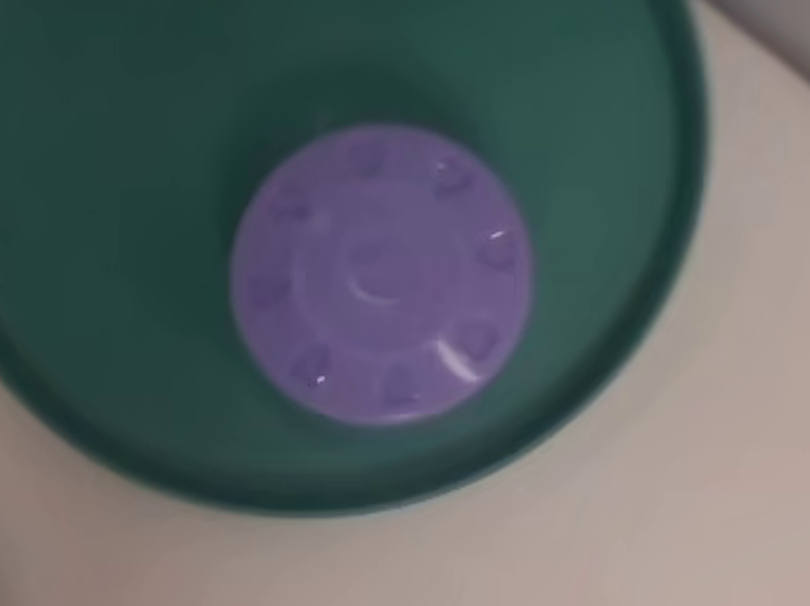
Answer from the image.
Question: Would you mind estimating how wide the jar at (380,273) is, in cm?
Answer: about 8.0 cm

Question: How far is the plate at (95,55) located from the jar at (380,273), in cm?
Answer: about 11.0 cm

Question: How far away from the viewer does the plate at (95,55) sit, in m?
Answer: about 0.421 m

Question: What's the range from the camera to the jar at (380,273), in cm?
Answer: about 38.2 cm

